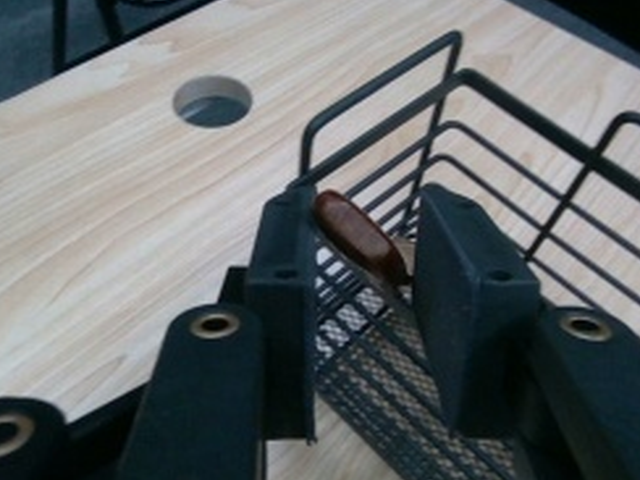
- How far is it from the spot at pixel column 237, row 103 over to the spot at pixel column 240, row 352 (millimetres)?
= 311
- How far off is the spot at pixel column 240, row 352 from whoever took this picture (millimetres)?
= 66
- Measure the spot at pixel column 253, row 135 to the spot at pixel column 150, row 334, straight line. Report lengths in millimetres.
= 138
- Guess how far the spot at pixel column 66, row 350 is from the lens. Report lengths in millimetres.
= 254
